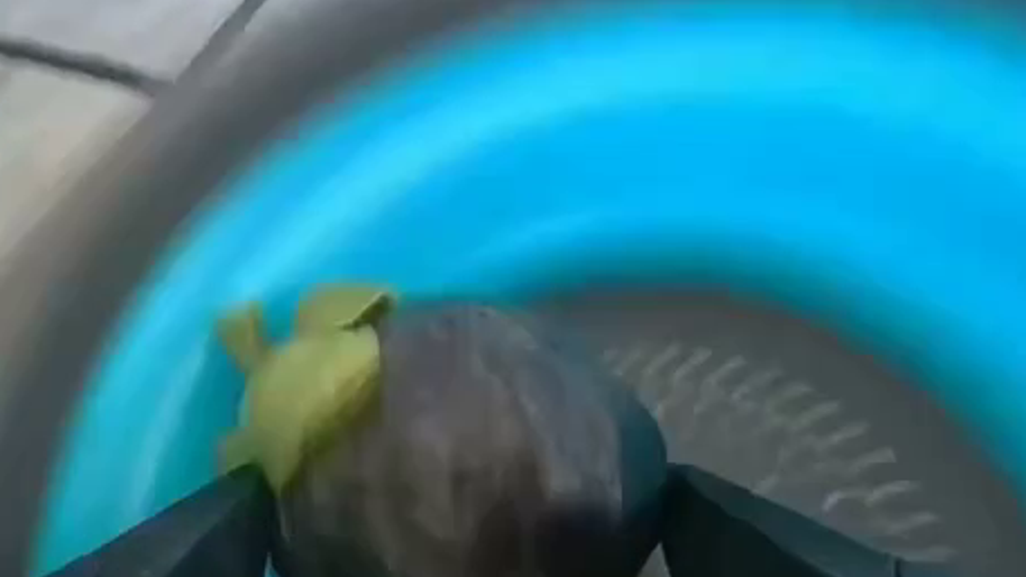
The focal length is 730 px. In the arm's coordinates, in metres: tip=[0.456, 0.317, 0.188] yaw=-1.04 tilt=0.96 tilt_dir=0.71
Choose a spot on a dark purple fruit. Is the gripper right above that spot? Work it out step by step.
Dark purple fruit: pixel (452, 557)
Where the gripper would land: (478, 498)
Gap right in the picture ≈ -0.001 m
Gap up in the picture ≈ -0.014 m
Picture right, in the arm's axes = (cos(yaw), sin(yaw)) = (cos(-1.04), sin(-1.04)) = (0.506, -0.862)
Picture up, in the arm's axes = (-sin(yaw), cos(yaw)) = (0.862, 0.506)
Move = gap right * picture right + gap up * picture up = -0.001 * (0.506, -0.862) + (-0.014) * (0.862, 0.506) = (-0.013, -0.006) m
Goal = tip + move = (0.456, 0.317) + (-0.013, -0.006) = (0.443, 0.311) m
Distance to move = sqrt((-0.013)^2 + (-0.006)^2) = 0.014 m
Lined up (within 0.02 m)? 0.014 < 0.02, so yes
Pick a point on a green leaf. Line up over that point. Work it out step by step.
Green leaf: pixel (310, 398)
Where the gripper would land: (478, 498)
Gap right in the picture ≈ -0.019 m
Gap up in the picture ≈ 0.008 m
Picture right, in the arm's axes = (cos(yaw), sin(yaw)) = (cos(-1.04), sin(-1.04)) = (0.506, -0.862)
Picture up, in the arm's axes = (-sin(yaw), cos(yaw)) = (0.862, 0.506)
Move = gap right * picture right + gap up * picture up = -0.019 * (0.506, -0.862) + 0.008 * (0.862, 0.506) = (-0.003, 0.020) m
Goal = tip + move = (0.456, 0.317) + (-0.003, 0.020) = (0.453, 0.337) m
Distance to move = sqrt((-0.003)^2 + 0.020^2) = 0.02022 m
Lined up before the move (within 0.02 m)? 0.02022 >= 0.02, so no
